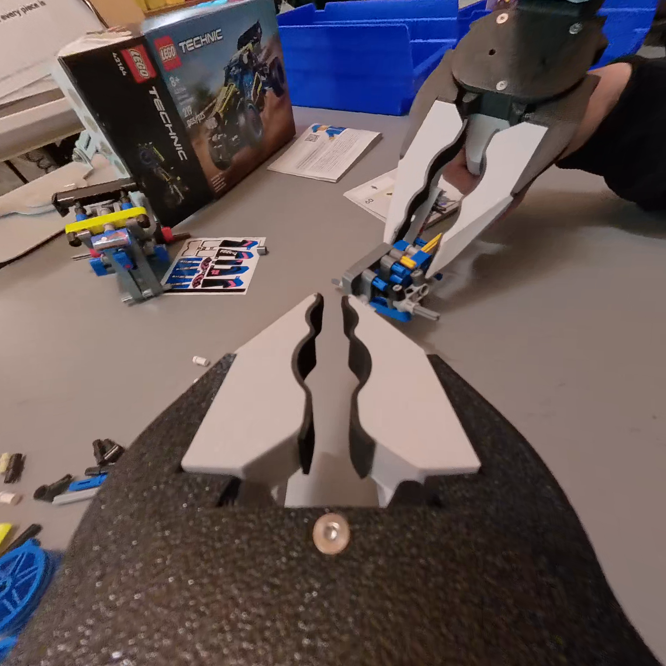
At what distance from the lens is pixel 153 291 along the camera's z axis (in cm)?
25.4

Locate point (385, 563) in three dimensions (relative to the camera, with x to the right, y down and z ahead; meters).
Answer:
(0.008, 0.036, 0.047)

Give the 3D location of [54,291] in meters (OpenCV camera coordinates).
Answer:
(-0.258, -0.039, 0.275)

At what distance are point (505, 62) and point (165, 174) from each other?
0.944 feet

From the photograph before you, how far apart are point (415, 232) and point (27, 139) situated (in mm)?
346

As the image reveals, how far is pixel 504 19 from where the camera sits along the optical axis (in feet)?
0.56

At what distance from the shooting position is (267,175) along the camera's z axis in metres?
0.38

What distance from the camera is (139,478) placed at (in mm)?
62

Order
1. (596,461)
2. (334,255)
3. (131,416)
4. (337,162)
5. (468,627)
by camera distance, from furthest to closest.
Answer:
(337,162), (334,255), (131,416), (596,461), (468,627)

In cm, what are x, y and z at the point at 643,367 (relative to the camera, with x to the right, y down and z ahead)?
(19.0, 2.0, 18.1)

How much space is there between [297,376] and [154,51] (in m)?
0.32

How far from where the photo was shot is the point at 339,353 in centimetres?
20.7

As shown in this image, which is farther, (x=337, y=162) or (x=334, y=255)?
(x=337, y=162)

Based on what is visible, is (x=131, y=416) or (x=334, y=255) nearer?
(x=131, y=416)

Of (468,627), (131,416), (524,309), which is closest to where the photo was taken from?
(468,627)

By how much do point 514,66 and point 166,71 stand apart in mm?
274

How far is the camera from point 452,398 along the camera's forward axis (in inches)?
3.19

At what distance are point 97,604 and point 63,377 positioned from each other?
23.6 cm

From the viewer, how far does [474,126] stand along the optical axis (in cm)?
19.7

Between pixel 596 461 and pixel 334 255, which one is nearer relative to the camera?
pixel 596 461

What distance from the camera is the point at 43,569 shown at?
13.5 centimetres

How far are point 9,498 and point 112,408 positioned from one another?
0.06 metres

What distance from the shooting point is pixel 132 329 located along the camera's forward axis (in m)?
0.24
